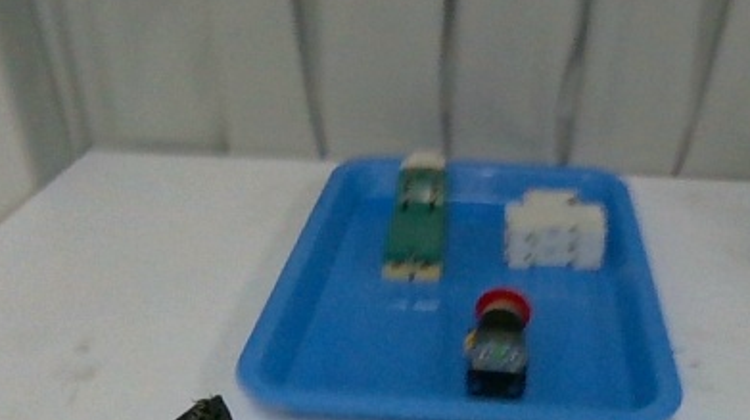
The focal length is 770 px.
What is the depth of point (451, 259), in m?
0.621
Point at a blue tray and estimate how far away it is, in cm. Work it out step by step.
Position in the image: (327, 351)
Edges: (279, 280), (660, 309)
Span in the image = √((660 - 279)² + (309 - 280)²) = 382 px
Actual span ≈ 26.0 cm
Distance from the camera = focal length · actual span / span in the image = 770 · 26.0 / 382 = 52.4 cm
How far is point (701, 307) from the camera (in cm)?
57.2
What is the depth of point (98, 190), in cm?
70.8
